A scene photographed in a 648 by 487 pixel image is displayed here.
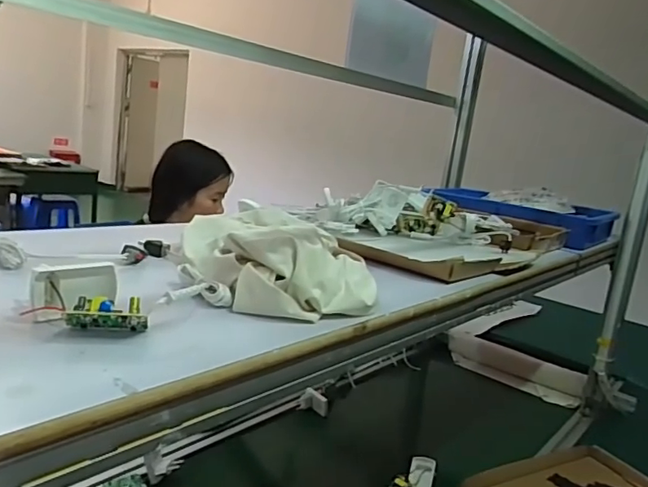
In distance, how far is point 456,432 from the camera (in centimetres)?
150.4

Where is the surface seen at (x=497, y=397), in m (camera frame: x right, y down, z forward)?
(0.461, 0.408, 1.436)

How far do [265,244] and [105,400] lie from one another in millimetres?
210

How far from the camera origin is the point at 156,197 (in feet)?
4.38

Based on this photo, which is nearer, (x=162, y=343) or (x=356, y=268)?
(x=162, y=343)

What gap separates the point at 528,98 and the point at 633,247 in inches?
22.13

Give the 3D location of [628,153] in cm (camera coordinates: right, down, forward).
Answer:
(67.9, -20.0, 118.8)

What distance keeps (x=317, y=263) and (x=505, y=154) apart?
127.4 cm

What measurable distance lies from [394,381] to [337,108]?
114.9 centimetres

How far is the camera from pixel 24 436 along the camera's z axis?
0.27 metres

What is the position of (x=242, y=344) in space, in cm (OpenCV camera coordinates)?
(-6.0, 7.4, 40.1)

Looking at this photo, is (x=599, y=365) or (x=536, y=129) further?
(x=536, y=129)

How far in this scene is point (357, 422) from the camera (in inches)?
64.94

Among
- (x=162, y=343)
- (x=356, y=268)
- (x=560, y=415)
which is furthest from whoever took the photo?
(x=560, y=415)

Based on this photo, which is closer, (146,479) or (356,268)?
(356,268)

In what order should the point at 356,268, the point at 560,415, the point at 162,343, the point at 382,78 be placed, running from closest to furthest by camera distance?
the point at 162,343
the point at 356,268
the point at 382,78
the point at 560,415

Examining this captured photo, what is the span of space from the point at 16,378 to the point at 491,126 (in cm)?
156.8

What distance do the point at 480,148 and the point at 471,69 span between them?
1.280ft

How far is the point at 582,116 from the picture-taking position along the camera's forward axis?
4.421 ft

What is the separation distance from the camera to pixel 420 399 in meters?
1.57

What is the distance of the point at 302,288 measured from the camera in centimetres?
46.2

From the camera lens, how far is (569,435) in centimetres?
118.0

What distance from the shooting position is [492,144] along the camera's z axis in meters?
1.65
